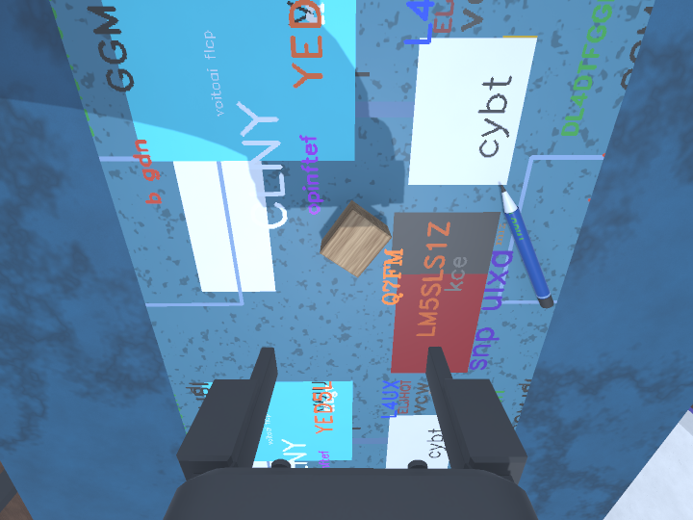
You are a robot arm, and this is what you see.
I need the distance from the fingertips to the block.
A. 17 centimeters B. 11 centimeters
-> B.
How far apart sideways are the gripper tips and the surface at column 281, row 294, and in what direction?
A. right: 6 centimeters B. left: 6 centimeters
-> B.
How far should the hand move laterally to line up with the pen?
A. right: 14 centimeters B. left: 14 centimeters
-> A.
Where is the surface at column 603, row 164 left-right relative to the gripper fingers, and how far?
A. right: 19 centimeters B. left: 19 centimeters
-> A.
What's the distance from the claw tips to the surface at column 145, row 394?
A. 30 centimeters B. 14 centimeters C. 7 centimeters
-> A.
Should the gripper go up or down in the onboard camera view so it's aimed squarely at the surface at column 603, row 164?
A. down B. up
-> B.
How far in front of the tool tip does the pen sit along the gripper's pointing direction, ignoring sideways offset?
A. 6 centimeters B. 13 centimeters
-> B.
